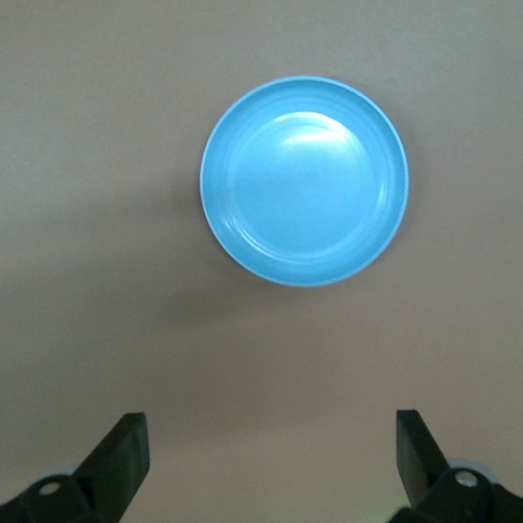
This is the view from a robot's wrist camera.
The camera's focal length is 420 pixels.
Question: You're looking through the wrist camera. How would you move to aim straight at the blue plate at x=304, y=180 in millimeters? Reply in plain English.
Answer: Needs 17 mm to the right and 112 mm up to point at the blue plate.

Question: How much does the wrist need to advance for the fingertips to be even with the blue plate in millimeters? Tell me briefly.
Answer: Something like 267 mm.

